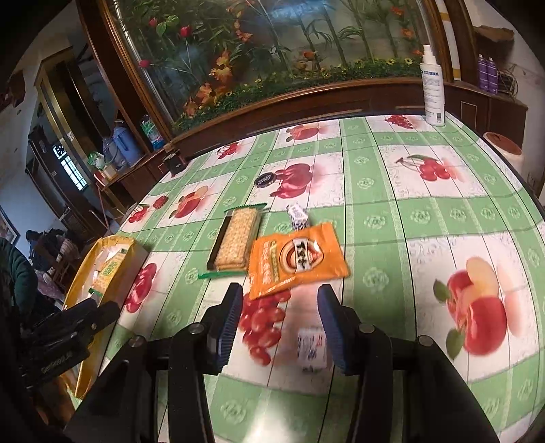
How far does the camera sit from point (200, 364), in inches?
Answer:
2.5 in
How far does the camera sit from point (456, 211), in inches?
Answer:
6.6 in
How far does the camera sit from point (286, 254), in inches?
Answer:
7.6 in
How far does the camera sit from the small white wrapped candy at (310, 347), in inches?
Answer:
5.6 in
